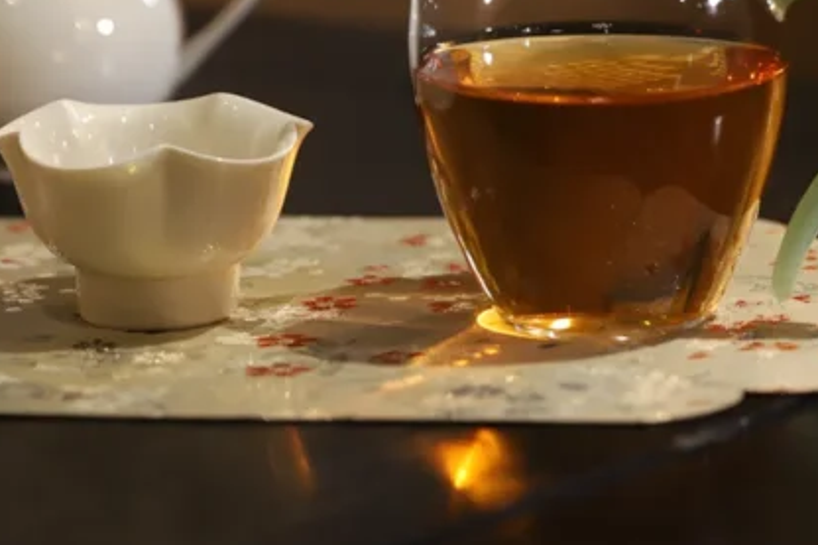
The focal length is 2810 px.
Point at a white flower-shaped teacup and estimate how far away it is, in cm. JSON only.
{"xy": [152, 201], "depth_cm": 58.4}
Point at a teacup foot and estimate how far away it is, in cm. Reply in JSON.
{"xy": [158, 300], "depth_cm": 59.3}
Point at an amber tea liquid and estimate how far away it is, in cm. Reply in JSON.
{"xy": [600, 172], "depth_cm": 58.1}
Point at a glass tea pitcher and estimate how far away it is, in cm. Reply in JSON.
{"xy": [628, 89], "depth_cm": 58.8}
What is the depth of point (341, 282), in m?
0.631
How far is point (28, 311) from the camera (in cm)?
61.2
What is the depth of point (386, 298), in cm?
61.8
